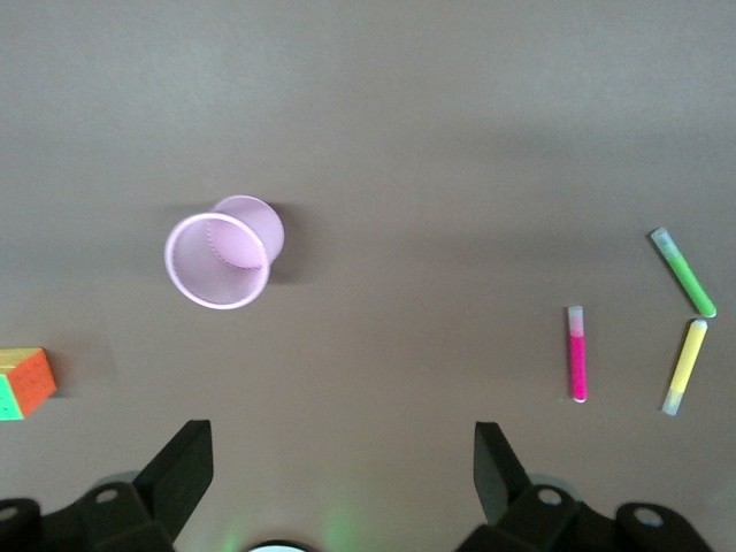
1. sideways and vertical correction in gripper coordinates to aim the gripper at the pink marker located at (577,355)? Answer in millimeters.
Shift 257 mm to the right and 60 mm down.
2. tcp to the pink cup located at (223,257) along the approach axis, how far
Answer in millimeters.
Looks like 324 mm.
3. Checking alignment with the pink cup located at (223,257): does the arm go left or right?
From what I can see, left.
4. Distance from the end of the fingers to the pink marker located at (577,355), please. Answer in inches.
Close to 17.7 in.
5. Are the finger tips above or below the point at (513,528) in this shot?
The finger tips appear above the point at (513,528) in the shot.
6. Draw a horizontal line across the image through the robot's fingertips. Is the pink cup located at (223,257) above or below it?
In the image, the pink cup located at (223,257) is above the robot's fingertips.
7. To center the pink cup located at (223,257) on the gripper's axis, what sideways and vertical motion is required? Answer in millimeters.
In the tool frame, pointing the fingers straight at the pink cup located at (223,257) calls for a shift of 150 mm to the left and 60 mm up.
